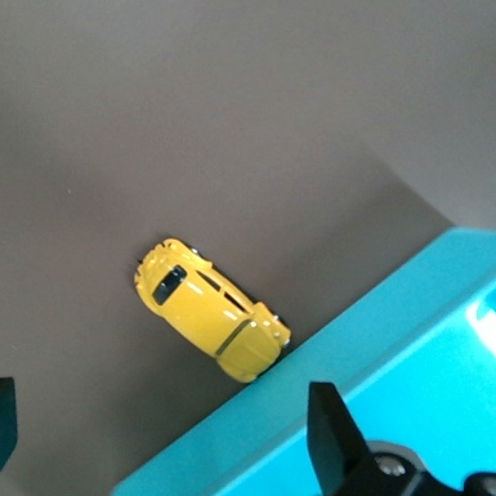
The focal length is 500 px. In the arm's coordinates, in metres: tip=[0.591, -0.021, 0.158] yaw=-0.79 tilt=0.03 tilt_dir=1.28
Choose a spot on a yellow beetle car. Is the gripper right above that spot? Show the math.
Yellow beetle car: pixel (179, 285)
Going straight down, the gripper lands at: (182, 287)
Error right in the image ≈ -0.001 m
Error up in the image ≈ 0.001 m
Image right, in the arm's axes = (cos(yaw), sin(yaw)) = (cos(-0.79), sin(-0.79)) = (0.704, -0.710)
Image up, in the arm's axes = (-sin(yaw), cos(yaw)) = (0.710, 0.704)
Move = error right * image right + error up * image up = -0.001 * (0.704, -0.710) + 0.001 * (0.710, 0.704) = (0.000, 0.001) m
New position = tip + move = (0.591, -0.021) + (0.000, 0.001) = (0.591, -0.020) m
Distance to move = sqrt(0.000^2 + 0.001^2) = 0.001 m
Lined up (within 0.02 m)? 0.001 < 0.02, so yes
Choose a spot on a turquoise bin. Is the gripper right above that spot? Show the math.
Turquoise bin: pixel (469, 362)
Going straight down, the gripper lands at: (182, 287)
Error right in the image ≈ 0.194 m
Error up in the image ≈ -0.061 m
Image right, in the arm's axes = (cos(yaw), sin(yaw)) = (cos(-0.79), sin(-0.79)) = (0.704, -0.710)
Image up, in the arm's axes = (-sin(yaw), cos(yaw)) = (0.710, 0.704)
Move = error right * image right + error up * image up = 0.194 * (0.704, -0.710) + (-0.061) * (0.710, 0.704) = (0.093, -0.181) m
New position = tip + move = (0.591, -0.021) + (0.093, -0.181) = (0.684, -0.202) m
Distance to move = sqrt(0.093^2 + (-0.181)^2) = 0.203 m
Lined up (within 0.02 m)? 0.203 >= 0.02, so no
